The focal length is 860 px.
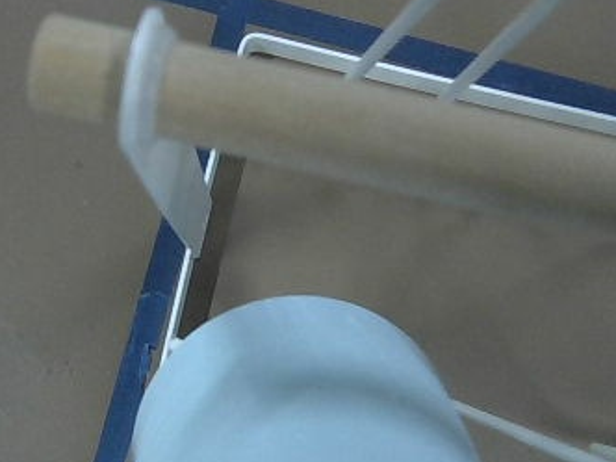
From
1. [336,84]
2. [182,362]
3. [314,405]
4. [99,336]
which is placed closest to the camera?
[336,84]

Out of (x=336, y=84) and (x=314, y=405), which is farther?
(x=314, y=405)

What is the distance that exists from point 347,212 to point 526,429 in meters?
0.09

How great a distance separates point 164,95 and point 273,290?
176 mm

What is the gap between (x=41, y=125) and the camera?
28.7cm

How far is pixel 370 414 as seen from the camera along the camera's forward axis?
14.1cm

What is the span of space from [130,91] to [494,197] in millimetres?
49

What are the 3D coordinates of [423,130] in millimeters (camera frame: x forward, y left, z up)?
(113, -15, 13)

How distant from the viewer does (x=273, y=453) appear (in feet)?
0.43

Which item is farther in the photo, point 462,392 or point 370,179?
point 462,392

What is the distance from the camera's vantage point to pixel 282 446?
13.3 centimetres

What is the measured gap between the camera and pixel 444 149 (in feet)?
0.37

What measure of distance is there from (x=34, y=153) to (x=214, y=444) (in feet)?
0.57

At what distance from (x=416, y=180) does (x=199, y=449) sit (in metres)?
0.06

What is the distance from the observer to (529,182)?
11.3 centimetres

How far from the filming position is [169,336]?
27.3 cm

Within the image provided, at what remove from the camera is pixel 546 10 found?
30.2cm

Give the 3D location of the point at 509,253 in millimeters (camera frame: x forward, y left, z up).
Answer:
(291, -66, -8)

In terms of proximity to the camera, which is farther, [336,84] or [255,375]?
[255,375]

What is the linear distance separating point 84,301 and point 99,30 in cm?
17.9

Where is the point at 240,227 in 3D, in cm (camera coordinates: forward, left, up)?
(28.6, 2.3, 0.1)

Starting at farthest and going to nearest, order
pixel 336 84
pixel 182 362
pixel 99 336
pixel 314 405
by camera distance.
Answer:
pixel 99 336 > pixel 182 362 > pixel 314 405 > pixel 336 84

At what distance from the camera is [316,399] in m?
0.14
